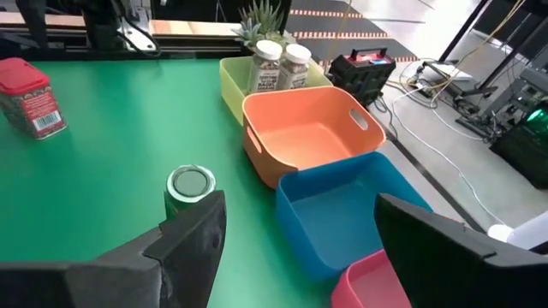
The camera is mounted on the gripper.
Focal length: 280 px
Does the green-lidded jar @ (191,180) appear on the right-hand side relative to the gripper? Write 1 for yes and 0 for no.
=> 0
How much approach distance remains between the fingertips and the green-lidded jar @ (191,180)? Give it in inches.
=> About 5.4in
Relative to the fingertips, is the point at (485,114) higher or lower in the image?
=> Higher
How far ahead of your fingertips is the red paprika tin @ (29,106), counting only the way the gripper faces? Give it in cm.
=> About 24.1cm
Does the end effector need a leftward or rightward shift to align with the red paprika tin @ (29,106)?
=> Left
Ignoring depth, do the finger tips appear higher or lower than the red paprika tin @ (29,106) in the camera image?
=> Lower
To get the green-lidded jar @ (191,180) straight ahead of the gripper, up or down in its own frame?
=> Down
